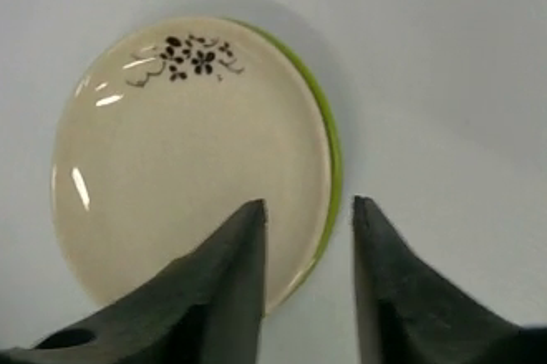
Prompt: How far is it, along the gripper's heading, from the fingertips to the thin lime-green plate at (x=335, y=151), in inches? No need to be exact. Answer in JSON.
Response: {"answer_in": 4}

